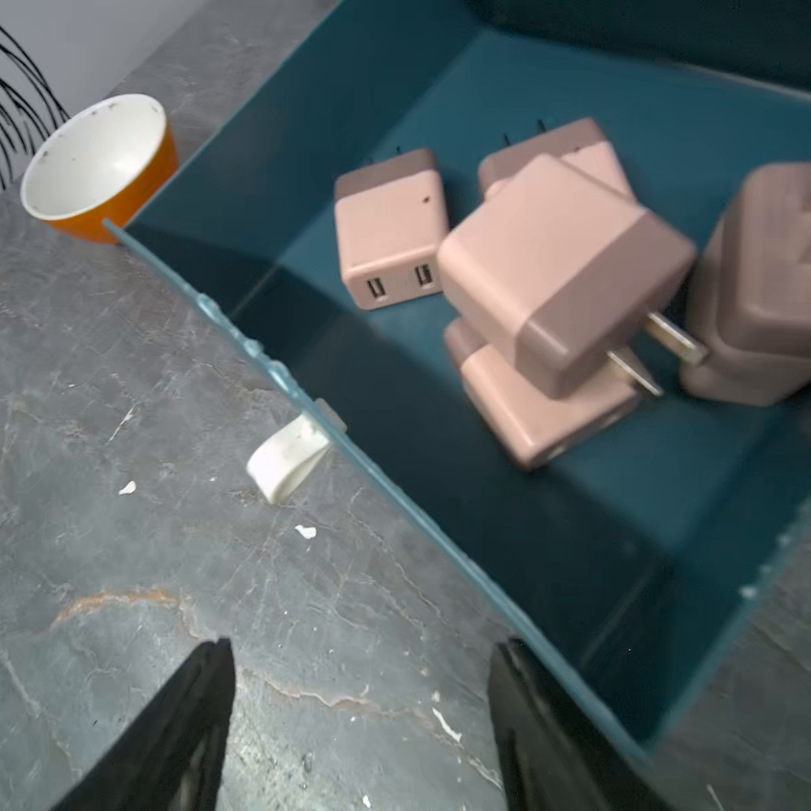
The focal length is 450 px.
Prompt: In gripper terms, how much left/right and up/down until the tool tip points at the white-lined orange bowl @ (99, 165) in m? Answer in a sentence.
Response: Getting the TCP in line with the white-lined orange bowl @ (99, 165) takes 0.214 meters to the left and 0.085 meters up.

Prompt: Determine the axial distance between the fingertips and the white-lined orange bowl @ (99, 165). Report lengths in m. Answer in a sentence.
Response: Measured along the approach axis, the fingertips are short of the white-lined orange bowl @ (99, 165) by 0.340 meters.

